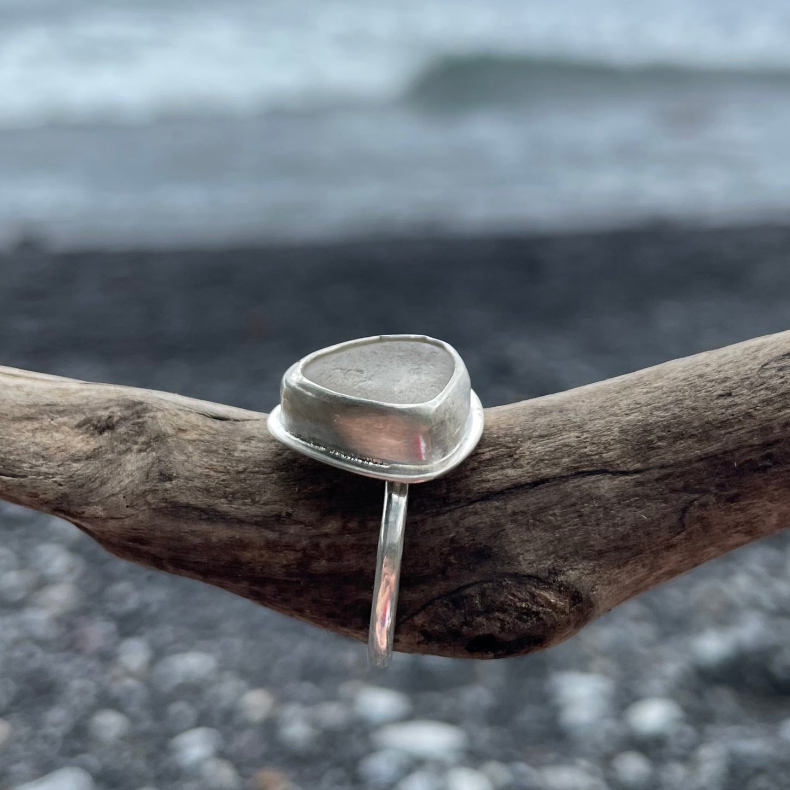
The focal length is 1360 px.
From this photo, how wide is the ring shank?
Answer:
0.2cm
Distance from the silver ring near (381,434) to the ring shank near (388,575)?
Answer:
1.2cm
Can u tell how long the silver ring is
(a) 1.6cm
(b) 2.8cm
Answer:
(b) 2.8cm
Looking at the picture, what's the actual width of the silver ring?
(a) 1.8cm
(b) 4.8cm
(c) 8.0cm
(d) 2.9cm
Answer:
(a) 1.8cm
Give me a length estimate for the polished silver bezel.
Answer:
1.8cm
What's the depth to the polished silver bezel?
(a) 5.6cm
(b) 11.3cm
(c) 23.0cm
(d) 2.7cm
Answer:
(b) 11.3cm
